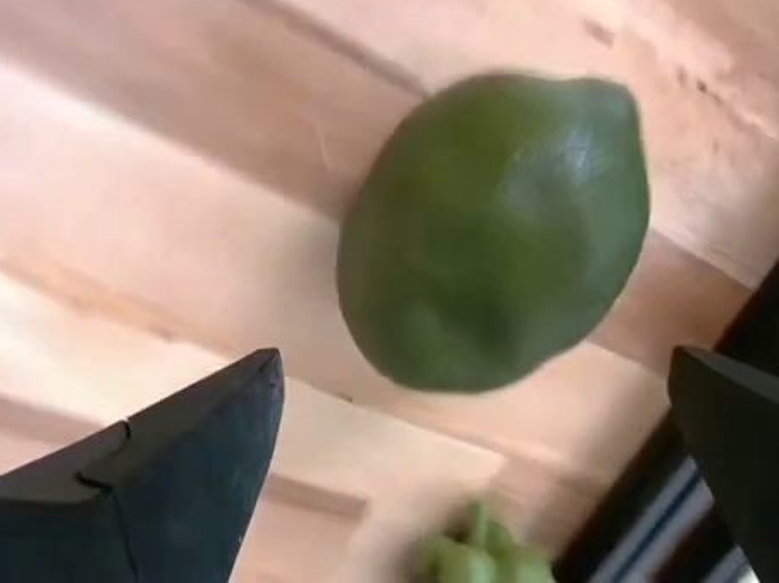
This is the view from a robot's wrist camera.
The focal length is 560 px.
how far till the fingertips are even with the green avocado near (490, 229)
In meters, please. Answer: 0.029
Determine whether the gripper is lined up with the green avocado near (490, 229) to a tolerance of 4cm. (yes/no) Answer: yes
